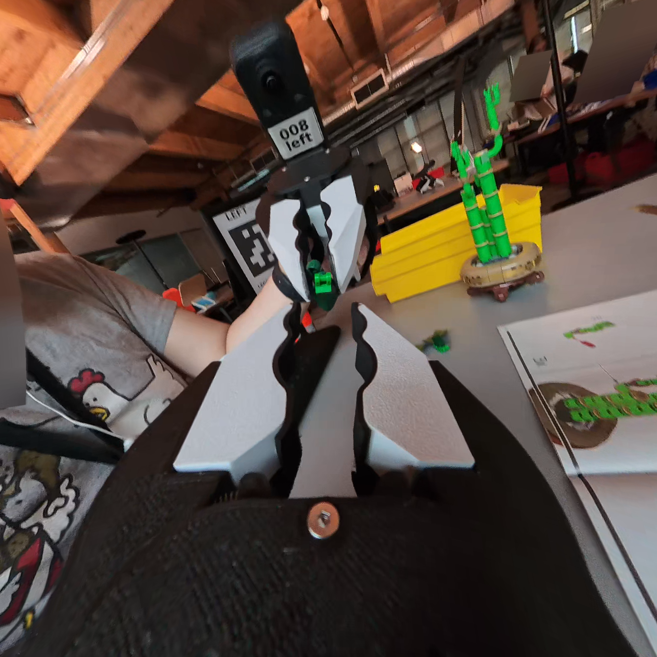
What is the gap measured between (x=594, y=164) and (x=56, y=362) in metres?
4.231

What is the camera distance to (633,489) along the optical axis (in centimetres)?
14.8

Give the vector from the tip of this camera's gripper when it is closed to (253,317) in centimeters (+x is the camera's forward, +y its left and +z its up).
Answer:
(26.6, 11.2, 0.4)

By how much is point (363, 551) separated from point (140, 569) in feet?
0.118

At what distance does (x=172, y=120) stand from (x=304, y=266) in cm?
393.2

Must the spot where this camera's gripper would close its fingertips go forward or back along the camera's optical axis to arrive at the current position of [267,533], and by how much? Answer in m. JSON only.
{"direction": "back", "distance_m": 0.105}

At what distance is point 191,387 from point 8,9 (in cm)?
390.4

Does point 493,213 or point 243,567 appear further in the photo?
point 493,213

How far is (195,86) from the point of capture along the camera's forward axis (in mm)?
2668

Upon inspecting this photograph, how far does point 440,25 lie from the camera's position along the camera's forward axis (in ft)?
16.370

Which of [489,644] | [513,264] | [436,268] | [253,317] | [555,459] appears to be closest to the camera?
[489,644]

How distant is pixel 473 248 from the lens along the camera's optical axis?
0.476 metres

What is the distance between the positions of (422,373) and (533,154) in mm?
5548

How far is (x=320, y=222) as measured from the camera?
0.750ft

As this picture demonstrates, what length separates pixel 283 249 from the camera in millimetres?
173

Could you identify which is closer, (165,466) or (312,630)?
(312,630)

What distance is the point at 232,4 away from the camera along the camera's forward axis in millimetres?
2248

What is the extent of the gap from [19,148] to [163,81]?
198.6cm

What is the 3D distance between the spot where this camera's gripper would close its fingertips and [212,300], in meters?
2.979

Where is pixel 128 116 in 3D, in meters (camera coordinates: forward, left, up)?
(2.939, 2.133, 2.257)

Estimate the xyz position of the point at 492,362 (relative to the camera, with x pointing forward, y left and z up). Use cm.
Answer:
(28.6, -17.0, -3.6)

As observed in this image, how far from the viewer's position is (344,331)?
54.3cm

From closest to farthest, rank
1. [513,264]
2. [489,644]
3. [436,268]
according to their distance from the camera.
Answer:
[489,644] → [513,264] → [436,268]

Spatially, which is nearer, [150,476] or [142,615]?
[142,615]

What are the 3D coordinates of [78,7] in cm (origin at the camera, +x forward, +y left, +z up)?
(245.1, 222.0, 285.9)

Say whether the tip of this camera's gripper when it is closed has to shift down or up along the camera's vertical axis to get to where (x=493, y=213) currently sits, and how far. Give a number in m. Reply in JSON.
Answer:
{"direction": "up", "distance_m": 0.135}

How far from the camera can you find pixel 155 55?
2.574 m
